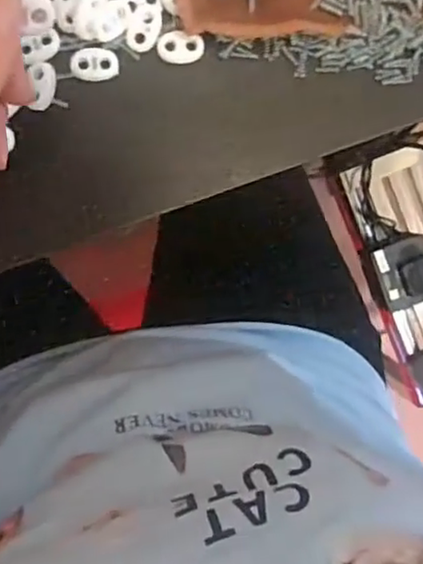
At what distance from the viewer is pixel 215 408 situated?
366 mm

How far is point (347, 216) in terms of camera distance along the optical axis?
0.772 meters

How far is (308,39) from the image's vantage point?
0.957 ft

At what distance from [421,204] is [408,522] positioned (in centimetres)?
59.1

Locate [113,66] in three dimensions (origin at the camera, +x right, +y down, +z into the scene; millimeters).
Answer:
(-47, -103, 279)

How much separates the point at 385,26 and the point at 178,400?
0.232 meters

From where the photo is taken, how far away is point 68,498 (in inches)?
12.58

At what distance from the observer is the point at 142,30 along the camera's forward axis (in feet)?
0.909

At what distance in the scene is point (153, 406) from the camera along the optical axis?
1.188ft

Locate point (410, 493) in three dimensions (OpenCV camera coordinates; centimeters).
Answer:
(8.1, 8.4, 27.3)

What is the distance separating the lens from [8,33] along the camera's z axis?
0.190 metres

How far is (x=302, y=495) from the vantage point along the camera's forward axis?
0.261m

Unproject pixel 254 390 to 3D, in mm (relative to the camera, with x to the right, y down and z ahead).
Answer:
(25, 60, 378)

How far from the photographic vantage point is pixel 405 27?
0.296 meters
